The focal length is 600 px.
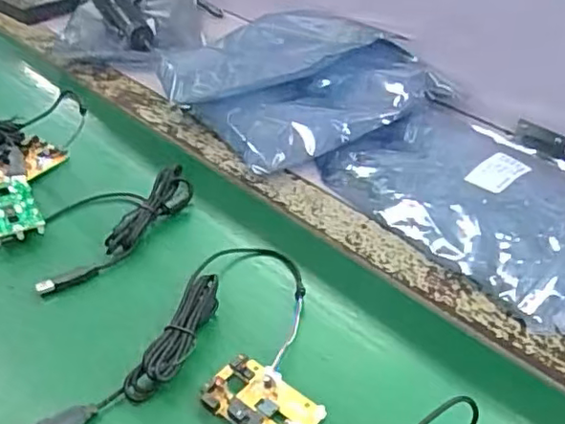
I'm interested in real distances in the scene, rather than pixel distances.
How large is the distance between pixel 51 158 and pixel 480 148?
43.1cm

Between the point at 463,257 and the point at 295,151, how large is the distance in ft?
0.73

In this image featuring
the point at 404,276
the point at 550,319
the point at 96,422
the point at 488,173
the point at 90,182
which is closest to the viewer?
the point at 96,422

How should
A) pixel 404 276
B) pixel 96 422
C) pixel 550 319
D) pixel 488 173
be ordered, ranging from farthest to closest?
pixel 488 173 > pixel 404 276 > pixel 550 319 > pixel 96 422

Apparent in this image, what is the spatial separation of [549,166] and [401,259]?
175 millimetres

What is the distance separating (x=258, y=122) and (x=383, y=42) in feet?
0.66

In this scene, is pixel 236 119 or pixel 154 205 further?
pixel 236 119

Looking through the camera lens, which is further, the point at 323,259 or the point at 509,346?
the point at 323,259

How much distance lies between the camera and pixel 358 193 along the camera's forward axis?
587 mm

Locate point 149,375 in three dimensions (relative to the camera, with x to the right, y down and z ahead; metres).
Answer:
(-0.088, 0.110, 0.409)

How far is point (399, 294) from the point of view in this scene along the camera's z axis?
1.581ft

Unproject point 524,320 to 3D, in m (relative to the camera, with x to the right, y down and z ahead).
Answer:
(0.187, 0.083, 0.446)

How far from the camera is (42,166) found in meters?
0.64

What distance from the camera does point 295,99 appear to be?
68.3 centimetres

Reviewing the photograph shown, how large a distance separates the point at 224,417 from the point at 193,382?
0.118 ft

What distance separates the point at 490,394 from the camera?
397mm

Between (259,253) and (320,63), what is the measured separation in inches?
12.04

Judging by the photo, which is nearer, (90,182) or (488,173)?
(488,173)

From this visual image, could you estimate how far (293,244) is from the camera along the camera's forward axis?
1.747 feet

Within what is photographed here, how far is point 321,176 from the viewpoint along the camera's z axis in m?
0.61

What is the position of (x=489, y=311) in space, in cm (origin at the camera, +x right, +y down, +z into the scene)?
(16.5, 7.9, 46.0)

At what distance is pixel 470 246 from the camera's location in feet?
1.65

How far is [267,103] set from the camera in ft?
2.19
